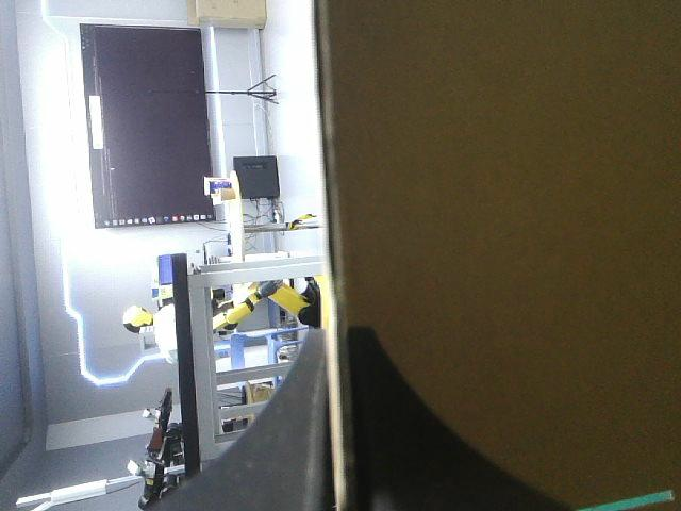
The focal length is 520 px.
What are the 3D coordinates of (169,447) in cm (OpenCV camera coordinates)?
(-53.4, 70.3, 170.7)

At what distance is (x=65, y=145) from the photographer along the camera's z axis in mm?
4642

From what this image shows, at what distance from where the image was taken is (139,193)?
4.720 m

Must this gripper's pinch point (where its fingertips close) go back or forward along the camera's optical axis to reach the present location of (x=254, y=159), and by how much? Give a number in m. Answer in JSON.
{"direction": "forward", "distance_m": 4.633}

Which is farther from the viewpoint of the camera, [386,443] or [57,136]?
[57,136]

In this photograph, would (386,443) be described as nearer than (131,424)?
Yes

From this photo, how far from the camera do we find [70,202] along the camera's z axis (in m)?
4.669

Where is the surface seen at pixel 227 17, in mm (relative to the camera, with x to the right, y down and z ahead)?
(-1002, -1954, 4885)

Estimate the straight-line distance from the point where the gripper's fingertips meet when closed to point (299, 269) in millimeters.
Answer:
1863

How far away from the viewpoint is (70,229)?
184.13 inches

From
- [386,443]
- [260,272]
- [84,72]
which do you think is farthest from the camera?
[84,72]

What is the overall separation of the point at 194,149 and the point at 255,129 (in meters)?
0.611

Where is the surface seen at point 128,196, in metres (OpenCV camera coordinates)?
(-1.845, -0.292, 4.702)

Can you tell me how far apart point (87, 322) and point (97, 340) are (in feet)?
0.608

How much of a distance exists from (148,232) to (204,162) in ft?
2.697

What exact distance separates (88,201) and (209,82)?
152.8 cm

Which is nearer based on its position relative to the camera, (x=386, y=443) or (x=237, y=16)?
(x=386, y=443)

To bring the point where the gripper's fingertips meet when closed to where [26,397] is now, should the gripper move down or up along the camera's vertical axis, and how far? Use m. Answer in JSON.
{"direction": "down", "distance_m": 1.409}

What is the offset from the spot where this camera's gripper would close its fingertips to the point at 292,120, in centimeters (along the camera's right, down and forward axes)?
(-37.5, -95.8, 436.9)

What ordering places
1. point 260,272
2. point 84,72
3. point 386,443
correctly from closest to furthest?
1. point 386,443
2. point 260,272
3. point 84,72

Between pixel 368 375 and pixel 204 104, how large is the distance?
506.3 cm

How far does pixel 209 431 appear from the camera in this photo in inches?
59.24

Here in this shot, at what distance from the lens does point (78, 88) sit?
4672 millimetres

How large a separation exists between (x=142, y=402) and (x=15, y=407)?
0.999 metres

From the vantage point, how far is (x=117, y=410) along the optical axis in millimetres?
4826

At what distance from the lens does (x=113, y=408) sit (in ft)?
15.804

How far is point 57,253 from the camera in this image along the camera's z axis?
15.304 ft
